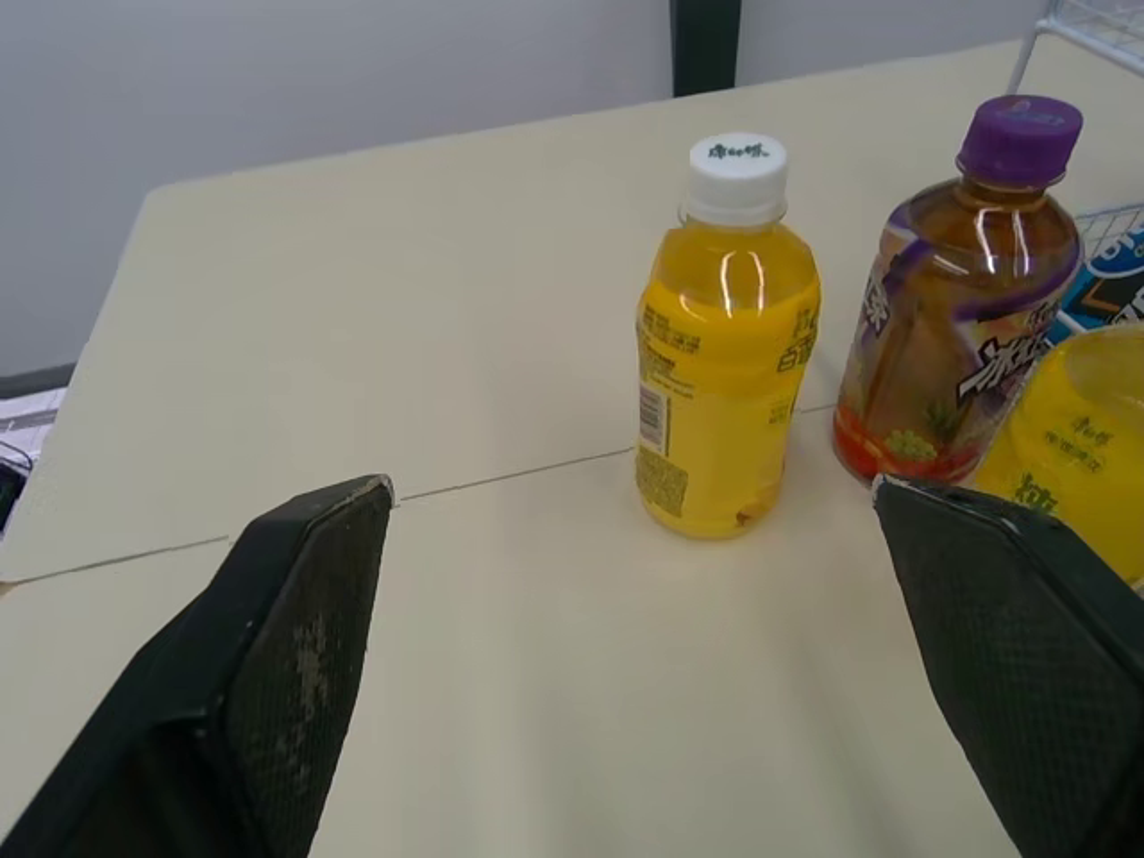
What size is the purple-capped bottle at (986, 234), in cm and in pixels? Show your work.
Real size ≈ 14.7 cm
Edge pixels: (875, 474), (1050, 98)
Apparent size = √((1050 − 875)² + (474 − 98)²) = 415 px
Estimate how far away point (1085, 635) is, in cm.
6.2
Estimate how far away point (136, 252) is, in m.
0.518
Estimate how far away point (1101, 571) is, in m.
0.068
